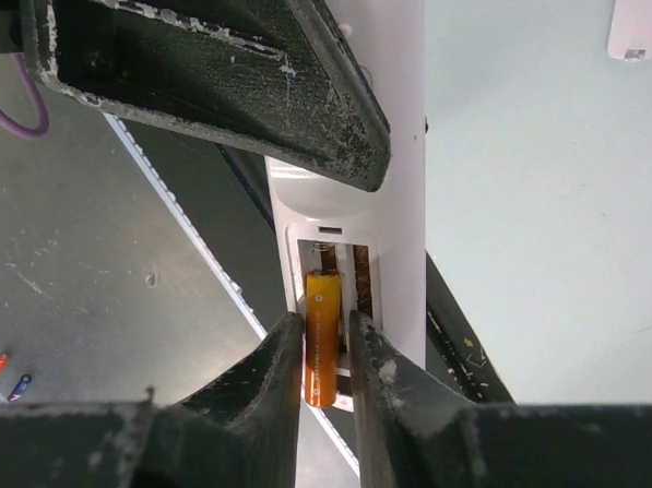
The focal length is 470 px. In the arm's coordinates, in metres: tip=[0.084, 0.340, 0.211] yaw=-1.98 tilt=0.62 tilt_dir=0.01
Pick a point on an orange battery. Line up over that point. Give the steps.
Orange battery: at (321, 284)
Spot straight below the gripper: (325, 318)
Error right in the picture ≈ 0.002 m
Error up in the picture ≈ 0.016 m
Picture right, in the arm's axes = (cos(yaw), sin(yaw)) = (cos(-1.98), sin(-1.98)) = (-0.398, -0.917)
Picture up, in the arm's axes = (-sin(yaw), cos(yaw)) = (0.917, -0.398)
Move = error right · picture right + error up · picture up = 0.002 · (-0.398, -0.917) + 0.016 · (0.917, -0.398) = (0.014, -0.008) m
Goal = tip + move = (0.084, 0.340) + (0.014, -0.008) = (0.098, 0.332) m
Distance to move = √(0.014² + (-0.008)²) = 0.016 m
Lined up to begin with (within 0.02 m)? 0.016 < 0.02, so yes
